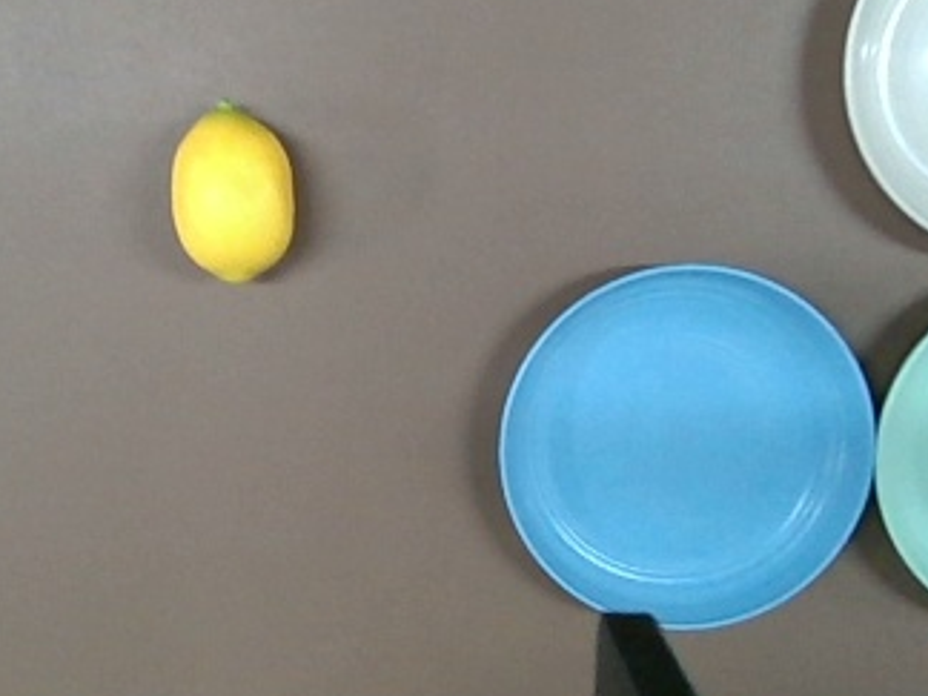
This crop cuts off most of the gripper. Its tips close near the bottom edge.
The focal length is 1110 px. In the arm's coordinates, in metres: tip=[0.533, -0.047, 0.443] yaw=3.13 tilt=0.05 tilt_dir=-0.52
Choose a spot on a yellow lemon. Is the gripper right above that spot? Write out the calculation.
Yellow lemon: pixel (236, 193)
Going straight down, the gripper lands at: (358, 307)
Error right in the picture ≈ -0.057 m
Error up in the picture ≈ 0.065 m
Picture right, in the arm's axes = (cos(yaw), sin(yaw)) = (cos(3.13), sin(3.13)) = (-1.000, 0.012)
Picture up, in the arm's axes = (-sin(yaw), cos(yaw)) = (-0.012, -1.000)
Move = error right × picture right + error up × picture up = -0.057 × (-1.000, 0.012) + 0.065 × (-0.012, -1.000) = (0.056, -0.066) m
New position = tip + move = (0.533, -0.047) + (0.056, -0.066) = (0.589, -0.113) m
Length of the move = √(0.056² + (-0.066)²) = 0.087 m
Lined up (within 0.02 m)? 0.087 ≥ 0.02, so no
